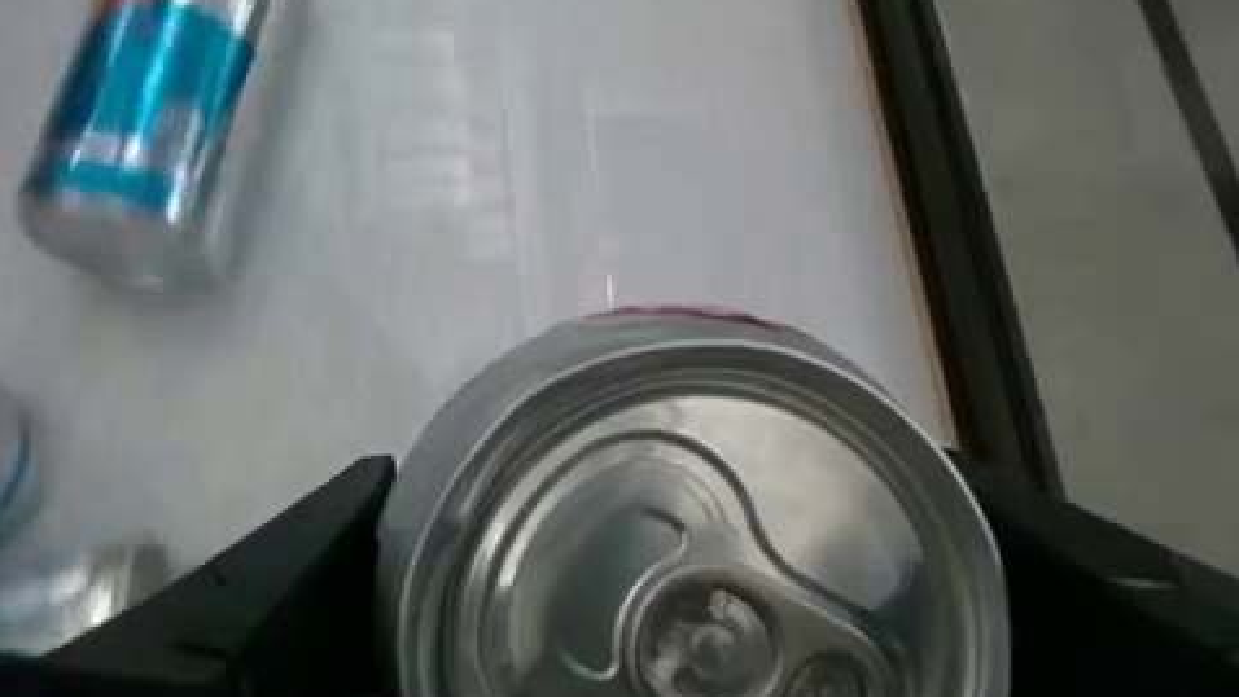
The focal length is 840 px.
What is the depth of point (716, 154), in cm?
30.2
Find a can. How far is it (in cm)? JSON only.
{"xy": [695, 581], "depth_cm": 8.0}
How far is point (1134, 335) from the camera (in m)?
1.241
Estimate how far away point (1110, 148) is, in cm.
136.4
